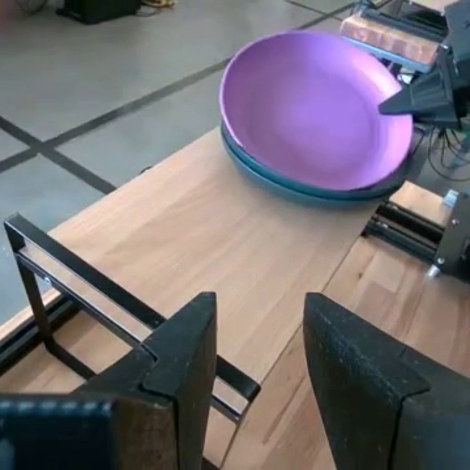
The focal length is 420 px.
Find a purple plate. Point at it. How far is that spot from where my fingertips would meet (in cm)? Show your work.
Where the fingertips would meet: at (266, 312), depth ~ 11.0 cm
Purple plate: at (307, 85), depth ~ 47.0 cm
Forward = object depth - fingertip depth = 47.0 - 11.0 = 36.0 cm
Right of the fingertips ~ 7.9 cm
Down from the fingertips ~ -19.0 cm
Distance = sqrt(forward**2 + right**2 + down**2) = sqrt(36.0**2 + 7.9**2 + (-19.0)**2) = 41.5 cm
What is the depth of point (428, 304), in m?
0.544
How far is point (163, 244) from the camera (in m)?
0.336
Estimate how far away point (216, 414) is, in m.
0.395
